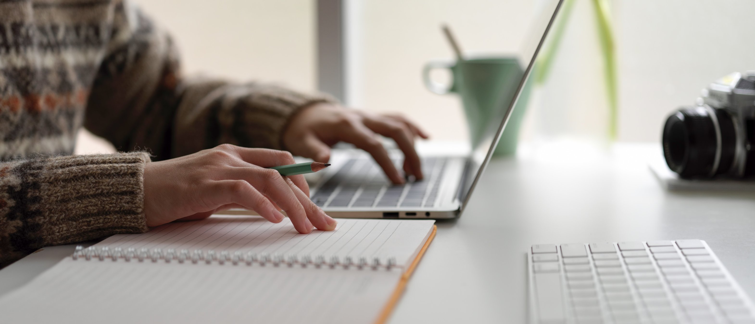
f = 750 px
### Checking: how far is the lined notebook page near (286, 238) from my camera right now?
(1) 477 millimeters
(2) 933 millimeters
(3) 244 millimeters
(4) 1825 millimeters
(1)

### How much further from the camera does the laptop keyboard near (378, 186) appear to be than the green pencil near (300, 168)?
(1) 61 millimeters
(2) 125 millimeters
(2)

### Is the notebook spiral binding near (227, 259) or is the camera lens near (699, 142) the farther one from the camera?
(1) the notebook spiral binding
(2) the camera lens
(2)

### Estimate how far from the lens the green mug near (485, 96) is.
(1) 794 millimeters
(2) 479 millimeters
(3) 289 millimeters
(1)

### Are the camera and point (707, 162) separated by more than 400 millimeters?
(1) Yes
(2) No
(1)

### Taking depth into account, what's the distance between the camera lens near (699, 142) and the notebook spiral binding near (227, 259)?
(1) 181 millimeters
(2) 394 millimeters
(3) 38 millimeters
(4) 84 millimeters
(2)

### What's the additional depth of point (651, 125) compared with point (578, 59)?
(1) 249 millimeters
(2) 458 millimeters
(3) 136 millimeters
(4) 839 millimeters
(3)

